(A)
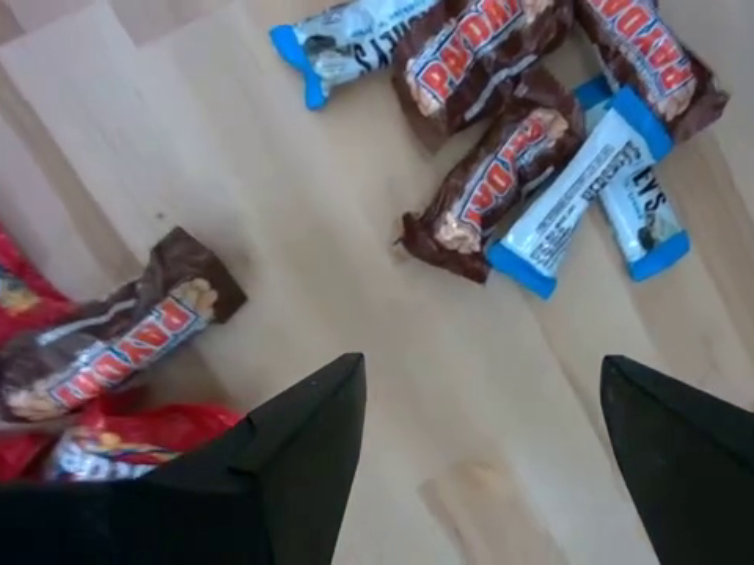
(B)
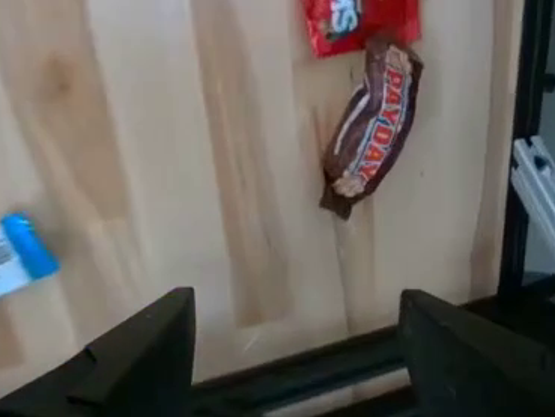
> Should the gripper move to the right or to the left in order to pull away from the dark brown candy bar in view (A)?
right
